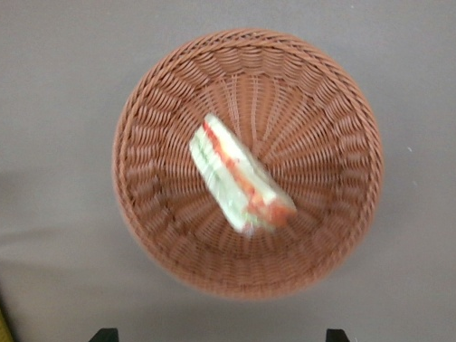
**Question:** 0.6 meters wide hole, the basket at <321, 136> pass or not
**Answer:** yep

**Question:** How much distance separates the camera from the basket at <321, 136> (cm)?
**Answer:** about 40.6 centimeters

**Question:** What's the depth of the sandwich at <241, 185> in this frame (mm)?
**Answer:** about 324 millimeters

